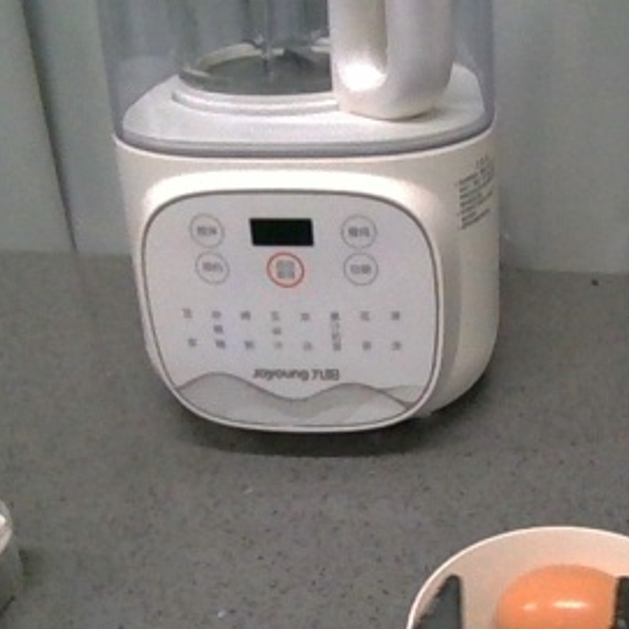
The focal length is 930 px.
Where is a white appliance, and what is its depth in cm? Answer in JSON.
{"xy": [340, 205], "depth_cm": 42.7}
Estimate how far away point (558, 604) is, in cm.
34.6
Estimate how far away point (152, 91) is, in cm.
47.9
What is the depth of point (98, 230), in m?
0.76
